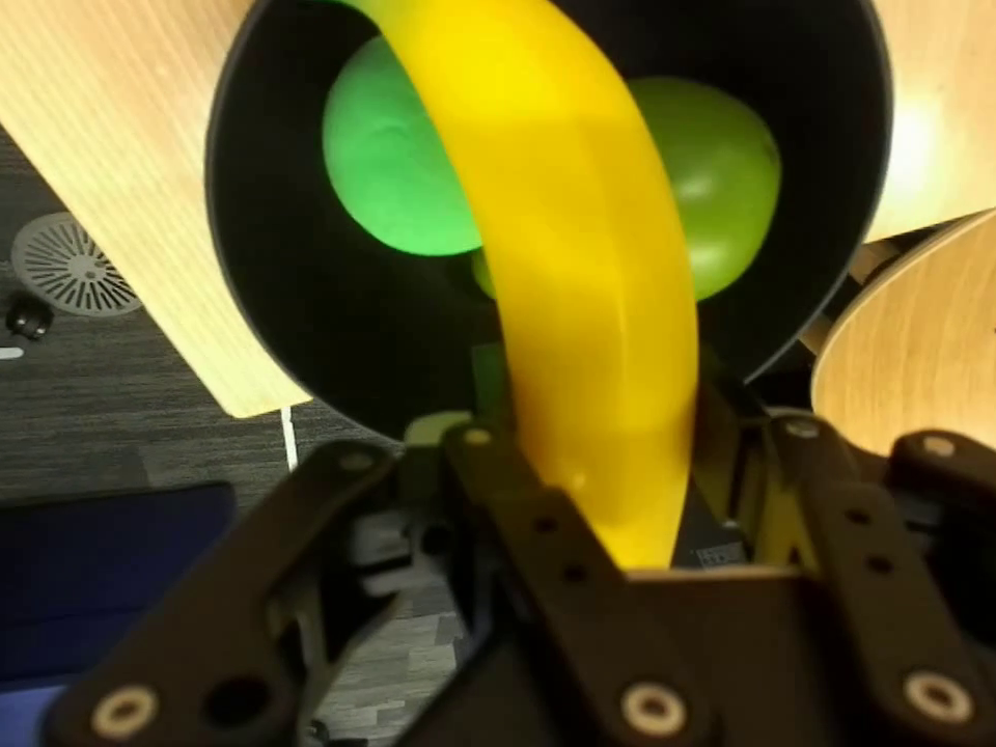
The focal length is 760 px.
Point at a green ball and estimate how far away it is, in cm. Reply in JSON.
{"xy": [396, 156], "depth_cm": 21.3}
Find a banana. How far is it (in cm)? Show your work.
Location: (583, 209)
Edge pixels: (497, 293), (682, 229)
Apparent size = √((682 - 497)² + (293 - 229)²) = 196 px
Physical size ≈ 3.6 cm
Depth = focal length · physical size / apparent size = 760 · 3.6 / 196 = 14.0 cm
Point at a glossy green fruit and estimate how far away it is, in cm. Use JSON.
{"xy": [718, 181], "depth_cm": 22.7}
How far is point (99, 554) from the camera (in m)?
1.430
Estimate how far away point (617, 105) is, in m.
0.137
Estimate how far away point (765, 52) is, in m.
0.225
